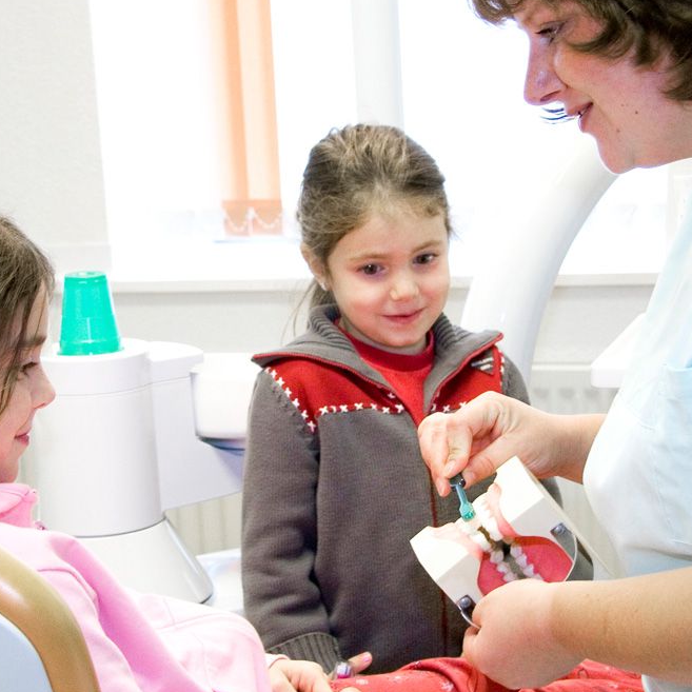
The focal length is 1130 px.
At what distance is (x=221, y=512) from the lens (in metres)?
2.30

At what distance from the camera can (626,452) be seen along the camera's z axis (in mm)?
861

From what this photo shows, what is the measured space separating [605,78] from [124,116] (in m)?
1.83

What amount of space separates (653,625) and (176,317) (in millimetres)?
1682

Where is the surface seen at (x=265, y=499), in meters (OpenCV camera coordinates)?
(-0.09, 0.18, 1.32)

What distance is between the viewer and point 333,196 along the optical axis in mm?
1405

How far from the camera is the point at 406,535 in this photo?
134cm

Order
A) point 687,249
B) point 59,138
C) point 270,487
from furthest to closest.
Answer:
point 59,138 → point 270,487 → point 687,249

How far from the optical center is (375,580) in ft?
4.38

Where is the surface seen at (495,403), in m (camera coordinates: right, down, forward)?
(0.15, 0.06, 1.15)

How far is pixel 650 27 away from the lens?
30.7 inches

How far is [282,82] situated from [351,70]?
0.15 m

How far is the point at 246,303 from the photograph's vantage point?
7.59 ft

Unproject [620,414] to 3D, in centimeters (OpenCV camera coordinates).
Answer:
(22, 5, 90)

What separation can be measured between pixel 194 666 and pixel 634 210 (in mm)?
1676

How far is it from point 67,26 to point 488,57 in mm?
856

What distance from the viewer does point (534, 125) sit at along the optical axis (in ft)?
7.69

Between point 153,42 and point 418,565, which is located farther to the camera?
point 153,42

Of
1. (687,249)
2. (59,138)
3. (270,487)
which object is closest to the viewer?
(687,249)

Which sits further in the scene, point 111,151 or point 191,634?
point 111,151

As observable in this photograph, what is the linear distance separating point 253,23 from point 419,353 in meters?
1.18

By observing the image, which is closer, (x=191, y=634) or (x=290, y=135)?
(x=191, y=634)

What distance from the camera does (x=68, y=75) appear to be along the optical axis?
2.29 m
